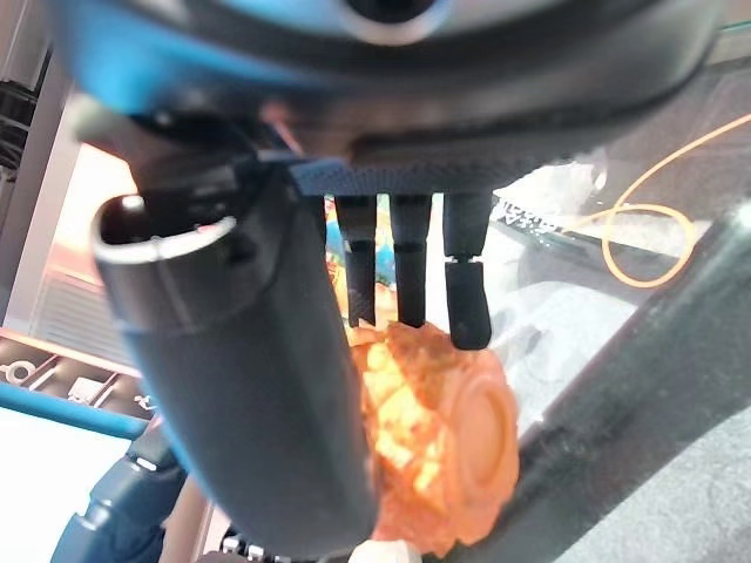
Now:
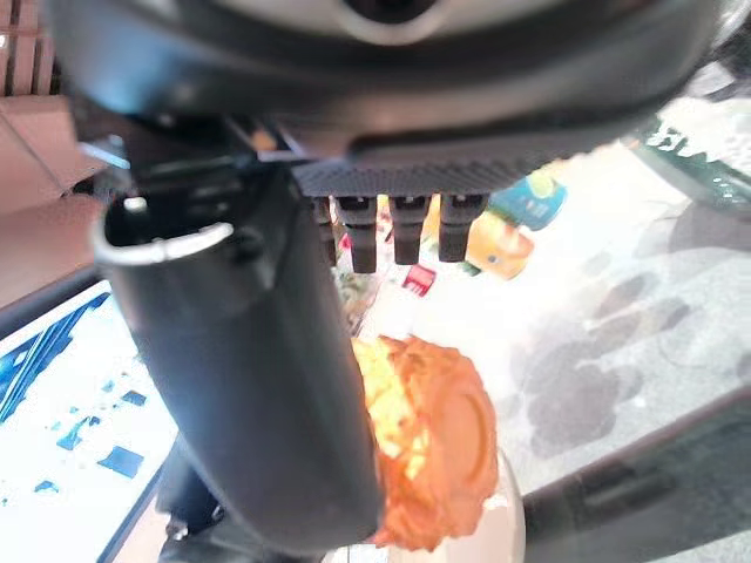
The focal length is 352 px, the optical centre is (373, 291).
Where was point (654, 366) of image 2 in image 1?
[527, 386]
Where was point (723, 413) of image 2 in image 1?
[580, 417]
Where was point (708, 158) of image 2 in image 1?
[528, 213]
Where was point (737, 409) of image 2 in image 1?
[589, 412]
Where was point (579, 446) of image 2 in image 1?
hidden
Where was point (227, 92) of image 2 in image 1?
on the gripper
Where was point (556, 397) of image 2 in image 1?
hidden
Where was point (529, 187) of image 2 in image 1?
hidden
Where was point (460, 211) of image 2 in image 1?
on the gripper
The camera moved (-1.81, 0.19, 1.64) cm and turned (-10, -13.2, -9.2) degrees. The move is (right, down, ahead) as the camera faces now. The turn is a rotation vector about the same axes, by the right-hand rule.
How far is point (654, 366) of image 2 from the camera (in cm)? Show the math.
Match in image 1: (527, 386)
Lens distortion: small
Without the rotation = (527, 386) rotated by (10, 13.2, 9.2) degrees = (612, 363)
Shift in x = 612 − 654 = -42 px
Pixels from centre = 612 − 373 = 239 px
Depth = (focal length × move right − pixels from centre × move ahead) / shift = (352 × (-1.81) − 239 × 1.64) / (-42) = (-637.12 − 391.96) / (-42) = -1029.08 / (-42) = 24.5 cm
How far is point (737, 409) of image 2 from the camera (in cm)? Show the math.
Match in image 1: (589, 412)
Lens distortion: too large to triangulate
Depth ≈ 18.1 cm
